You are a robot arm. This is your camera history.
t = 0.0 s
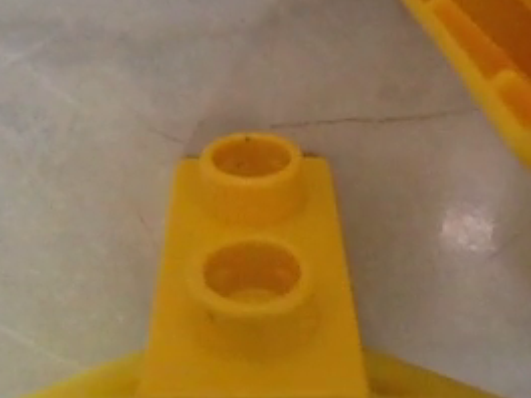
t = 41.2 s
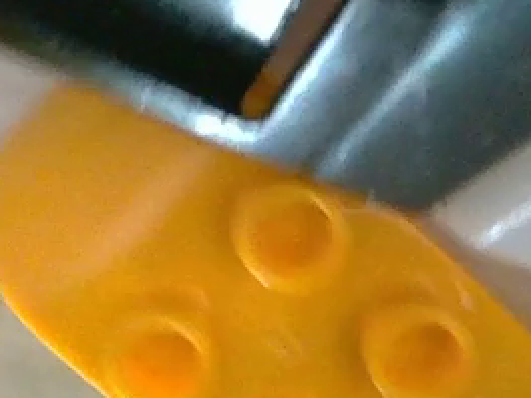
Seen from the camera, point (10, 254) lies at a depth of 8.5 cm.
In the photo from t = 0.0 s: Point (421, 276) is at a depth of 9.1 cm.
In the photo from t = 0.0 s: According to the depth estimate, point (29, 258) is 8.5 cm from the camera.
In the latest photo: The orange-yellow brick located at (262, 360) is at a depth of 8.7 cm.
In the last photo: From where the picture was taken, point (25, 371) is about 9.5 cm away.
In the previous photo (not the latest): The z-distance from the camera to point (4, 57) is 7.2 cm.
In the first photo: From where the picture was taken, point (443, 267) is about 9.0 cm away.
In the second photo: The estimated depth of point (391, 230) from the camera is 8.4 cm.
